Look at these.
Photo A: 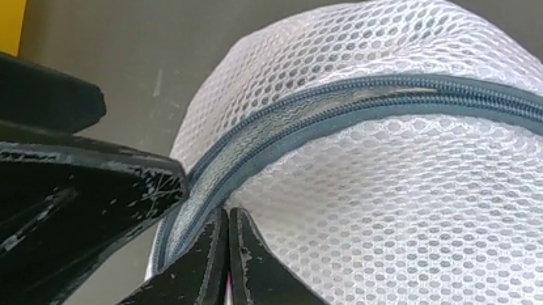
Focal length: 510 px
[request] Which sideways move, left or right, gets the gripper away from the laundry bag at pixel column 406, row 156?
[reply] Left.
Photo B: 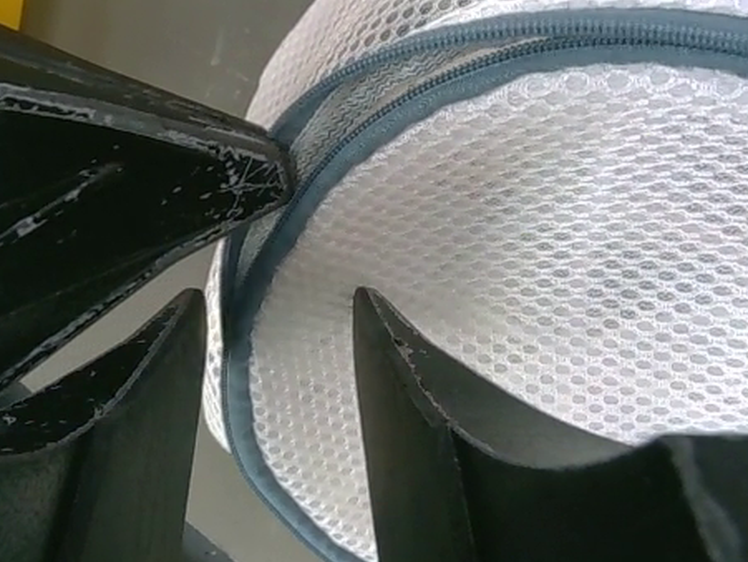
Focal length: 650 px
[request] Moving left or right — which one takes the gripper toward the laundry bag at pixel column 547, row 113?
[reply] Right.
